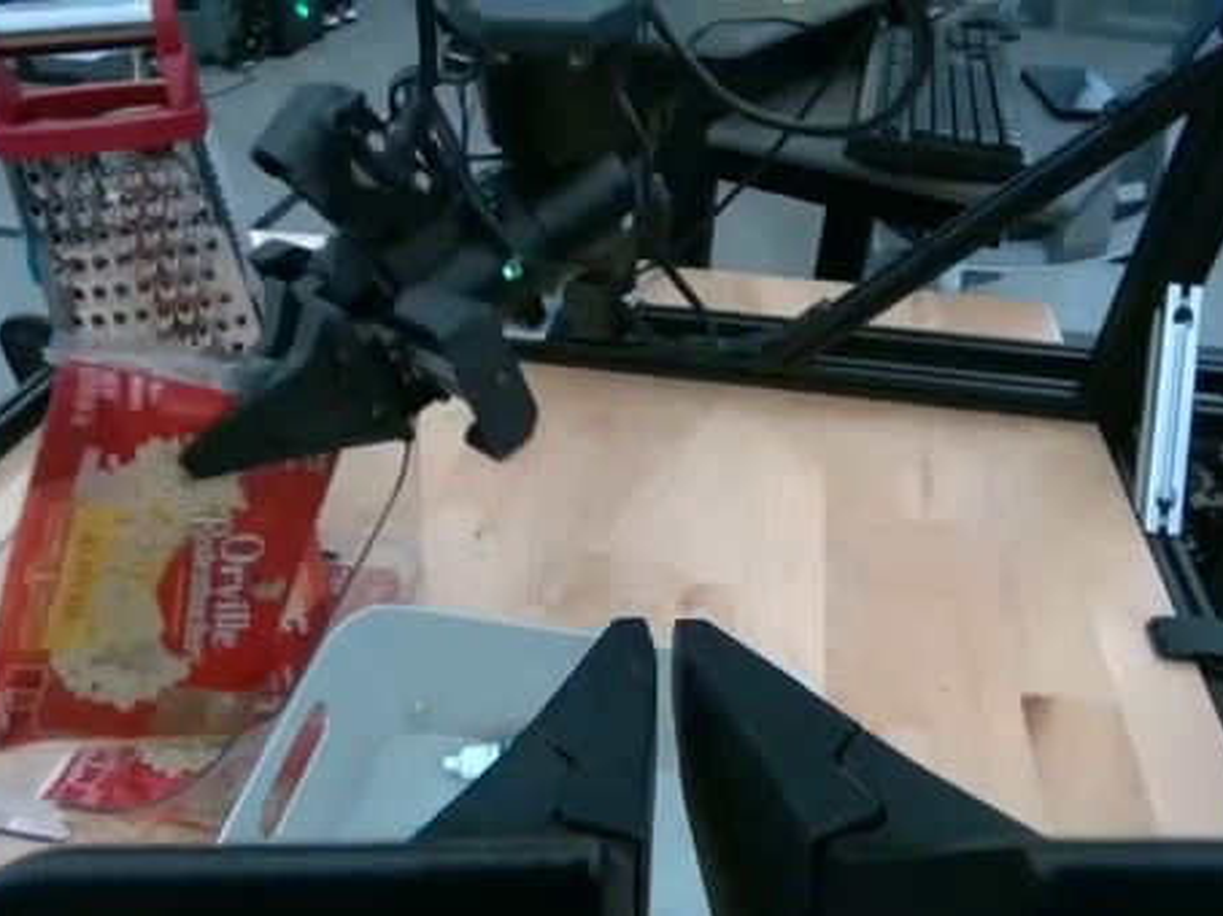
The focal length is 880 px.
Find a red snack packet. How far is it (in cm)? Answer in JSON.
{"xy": [168, 568], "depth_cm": 33.4}
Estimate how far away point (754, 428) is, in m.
0.603
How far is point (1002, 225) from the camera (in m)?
0.548
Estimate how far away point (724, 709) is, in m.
0.080
